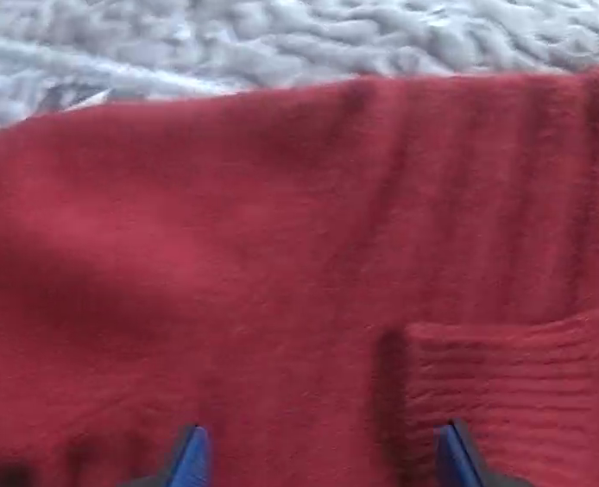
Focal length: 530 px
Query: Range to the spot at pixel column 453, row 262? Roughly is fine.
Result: 0.16 metres from the camera.
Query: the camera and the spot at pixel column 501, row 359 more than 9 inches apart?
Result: no
